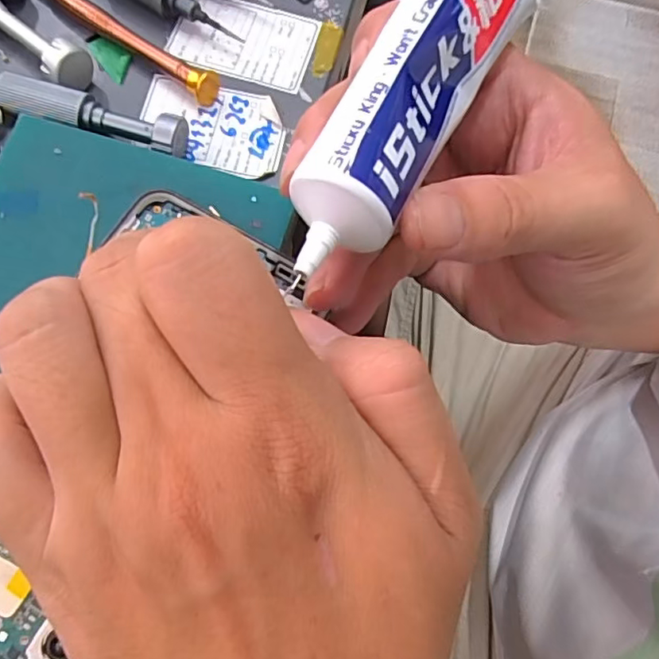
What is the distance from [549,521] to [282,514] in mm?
284

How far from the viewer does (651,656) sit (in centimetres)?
23.5

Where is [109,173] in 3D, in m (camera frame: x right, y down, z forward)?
(-0.079, -0.055, 0.193)

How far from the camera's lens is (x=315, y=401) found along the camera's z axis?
0.107 m

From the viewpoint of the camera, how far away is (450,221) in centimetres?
15.1

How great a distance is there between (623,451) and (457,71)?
10.30 inches

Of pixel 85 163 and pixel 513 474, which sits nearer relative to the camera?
pixel 85 163

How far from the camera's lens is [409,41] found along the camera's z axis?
145 mm

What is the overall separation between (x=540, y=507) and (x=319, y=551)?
281mm

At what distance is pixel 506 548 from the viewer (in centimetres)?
33.4

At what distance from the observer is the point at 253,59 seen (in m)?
0.239

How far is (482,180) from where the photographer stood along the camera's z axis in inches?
6.20

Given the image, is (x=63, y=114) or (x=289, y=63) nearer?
(x=63, y=114)

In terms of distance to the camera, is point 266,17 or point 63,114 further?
point 266,17

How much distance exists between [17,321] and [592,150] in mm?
176

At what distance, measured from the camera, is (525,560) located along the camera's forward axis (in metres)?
0.319

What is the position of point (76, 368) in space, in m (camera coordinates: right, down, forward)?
(-0.051, 0.008, 0.105)

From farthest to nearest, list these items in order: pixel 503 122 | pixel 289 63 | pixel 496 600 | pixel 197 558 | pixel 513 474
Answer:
pixel 513 474
pixel 496 600
pixel 289 63
pixel 503 122
pixel 197 558

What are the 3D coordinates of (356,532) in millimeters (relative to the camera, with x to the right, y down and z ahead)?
(5, 40, 105)

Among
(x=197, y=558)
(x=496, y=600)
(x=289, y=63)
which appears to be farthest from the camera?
(x=496, y=600)

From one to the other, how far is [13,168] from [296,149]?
110 mm

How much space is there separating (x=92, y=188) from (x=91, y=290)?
9.2 centimetres

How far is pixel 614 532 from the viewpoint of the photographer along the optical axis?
295 millimetres
